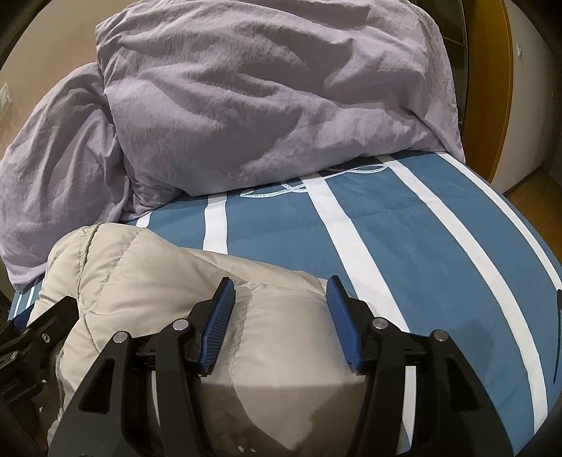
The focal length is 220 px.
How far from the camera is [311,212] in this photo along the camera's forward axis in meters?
0.240

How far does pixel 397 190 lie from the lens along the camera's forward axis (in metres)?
0.243

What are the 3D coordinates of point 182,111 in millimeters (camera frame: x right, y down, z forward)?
(-117, -138, 211)

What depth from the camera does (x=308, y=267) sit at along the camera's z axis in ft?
0.621

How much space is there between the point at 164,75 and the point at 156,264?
0.237 metres

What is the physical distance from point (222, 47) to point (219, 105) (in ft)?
0.246

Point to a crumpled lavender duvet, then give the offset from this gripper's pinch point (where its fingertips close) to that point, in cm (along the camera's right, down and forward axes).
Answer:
(263, 105), offset (-2.1, -17.7, 9.1)

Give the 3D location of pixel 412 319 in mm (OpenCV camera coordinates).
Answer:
(102, 70, 134)

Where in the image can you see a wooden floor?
(534, 190)

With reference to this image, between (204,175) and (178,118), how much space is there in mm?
83

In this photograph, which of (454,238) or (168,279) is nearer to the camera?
(168,279)

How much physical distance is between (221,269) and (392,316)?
0.130m

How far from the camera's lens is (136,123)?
0.687 ft

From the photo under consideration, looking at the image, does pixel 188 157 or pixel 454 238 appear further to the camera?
pixel 188 157

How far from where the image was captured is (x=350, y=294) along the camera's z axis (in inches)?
6.40

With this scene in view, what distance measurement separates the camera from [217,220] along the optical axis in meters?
0.259

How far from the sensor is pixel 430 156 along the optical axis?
0.292 meters

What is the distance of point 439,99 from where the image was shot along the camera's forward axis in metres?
0.274

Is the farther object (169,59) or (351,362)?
(169,59)
